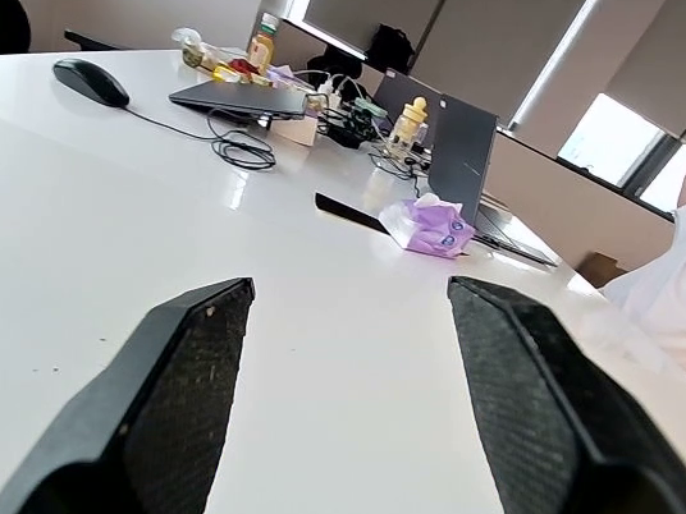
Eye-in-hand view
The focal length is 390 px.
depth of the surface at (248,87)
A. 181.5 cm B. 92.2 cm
B

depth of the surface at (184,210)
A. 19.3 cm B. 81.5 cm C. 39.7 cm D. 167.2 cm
C

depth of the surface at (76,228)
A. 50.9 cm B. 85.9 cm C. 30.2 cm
C

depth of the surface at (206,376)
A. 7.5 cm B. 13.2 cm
A

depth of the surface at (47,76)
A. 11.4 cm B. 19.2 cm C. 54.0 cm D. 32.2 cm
C

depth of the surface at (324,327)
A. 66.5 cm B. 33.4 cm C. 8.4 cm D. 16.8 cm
B

